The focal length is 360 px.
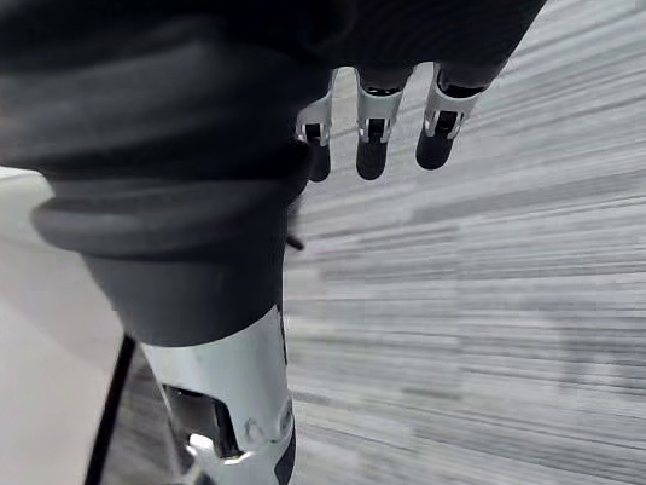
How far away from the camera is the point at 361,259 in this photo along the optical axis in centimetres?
86.2

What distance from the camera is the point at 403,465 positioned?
0.654 metres

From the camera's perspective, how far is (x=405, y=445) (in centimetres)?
66.3

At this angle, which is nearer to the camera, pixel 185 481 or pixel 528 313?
pixel 528 313

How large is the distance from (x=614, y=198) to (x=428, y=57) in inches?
26.13

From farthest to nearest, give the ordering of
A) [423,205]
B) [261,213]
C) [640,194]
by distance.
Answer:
[423,205] → [640,194] → [261,213]

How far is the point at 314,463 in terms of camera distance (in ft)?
2.522

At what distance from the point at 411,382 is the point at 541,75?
0.638 m

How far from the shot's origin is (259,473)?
0.081 m

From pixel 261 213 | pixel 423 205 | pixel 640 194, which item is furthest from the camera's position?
pixel 423 205

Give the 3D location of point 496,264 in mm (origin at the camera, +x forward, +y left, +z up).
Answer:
(661, -311, -39)

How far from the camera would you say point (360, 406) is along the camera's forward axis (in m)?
0.744

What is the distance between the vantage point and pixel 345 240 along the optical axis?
91.4 cm

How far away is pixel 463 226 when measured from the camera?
0.725 metres

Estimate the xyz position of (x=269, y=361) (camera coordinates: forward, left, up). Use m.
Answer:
(0.074, 0.011, -0.024)

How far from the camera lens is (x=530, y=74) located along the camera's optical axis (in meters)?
0.729

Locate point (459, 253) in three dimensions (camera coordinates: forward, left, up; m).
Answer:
(0.713, -0.264, -0.021)

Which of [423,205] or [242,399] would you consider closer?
[242,399]

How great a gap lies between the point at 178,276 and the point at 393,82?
0.330ft

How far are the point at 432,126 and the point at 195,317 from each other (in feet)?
0.468

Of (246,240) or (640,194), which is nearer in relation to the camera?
(246,240)

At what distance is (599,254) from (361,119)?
1.908ft

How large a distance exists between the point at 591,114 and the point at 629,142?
82 mm
